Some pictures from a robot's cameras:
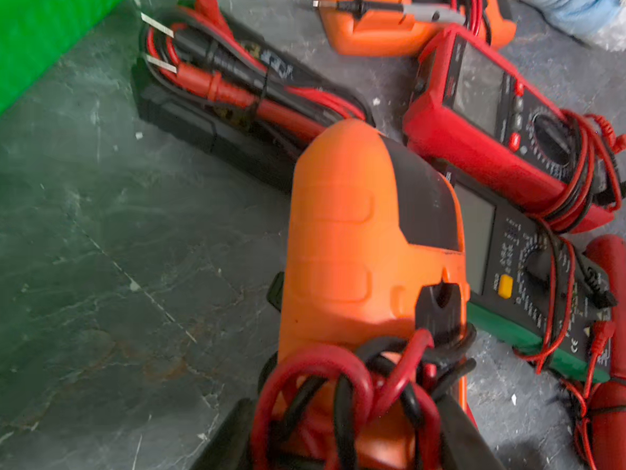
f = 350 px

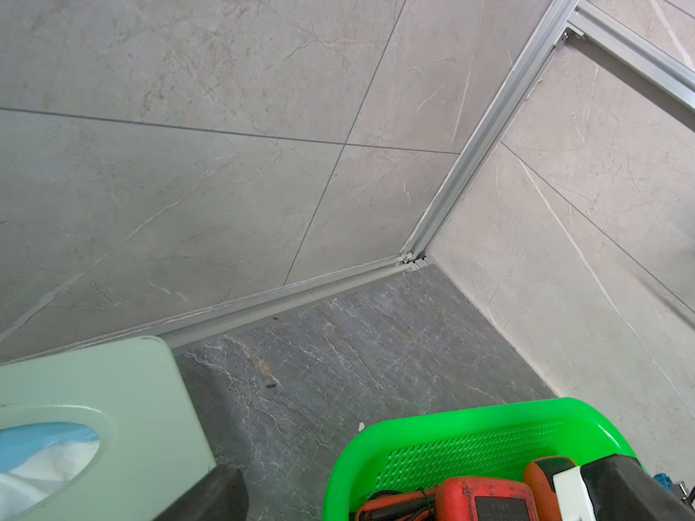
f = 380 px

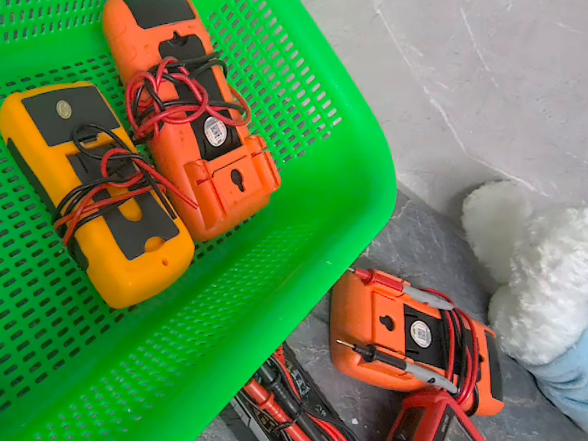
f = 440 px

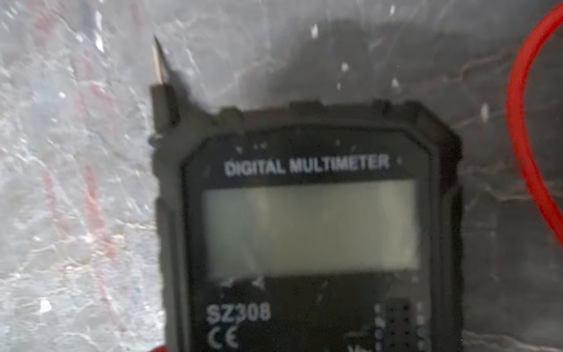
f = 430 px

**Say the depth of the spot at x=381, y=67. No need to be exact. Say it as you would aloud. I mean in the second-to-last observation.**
Forty-nine centimetres

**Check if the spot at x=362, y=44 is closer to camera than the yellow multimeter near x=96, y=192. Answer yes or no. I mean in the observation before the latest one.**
No

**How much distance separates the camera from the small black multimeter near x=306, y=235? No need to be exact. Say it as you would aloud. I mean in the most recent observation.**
Eight centimetres

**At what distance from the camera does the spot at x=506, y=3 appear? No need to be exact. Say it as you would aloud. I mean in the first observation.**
Twenty-seven centimetres

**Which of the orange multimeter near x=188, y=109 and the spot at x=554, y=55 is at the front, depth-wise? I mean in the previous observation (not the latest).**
The orange multimeter near x=188, y=109

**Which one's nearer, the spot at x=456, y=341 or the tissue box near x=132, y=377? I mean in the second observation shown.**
The tissue box near x=132, y=377

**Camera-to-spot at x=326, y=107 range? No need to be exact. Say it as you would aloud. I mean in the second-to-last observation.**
Thirty-six centimetres

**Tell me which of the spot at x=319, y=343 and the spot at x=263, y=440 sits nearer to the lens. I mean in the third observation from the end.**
The spot at x=263, y=440

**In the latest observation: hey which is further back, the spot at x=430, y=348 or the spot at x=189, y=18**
The spot at x=189, y=18

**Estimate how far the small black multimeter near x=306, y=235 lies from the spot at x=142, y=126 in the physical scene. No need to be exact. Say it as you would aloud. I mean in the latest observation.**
Eight centimetres

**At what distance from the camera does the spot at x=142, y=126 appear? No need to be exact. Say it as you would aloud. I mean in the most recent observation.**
Fourteen centimetres

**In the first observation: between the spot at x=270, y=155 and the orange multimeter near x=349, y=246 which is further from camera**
The spot at x=270, y=155

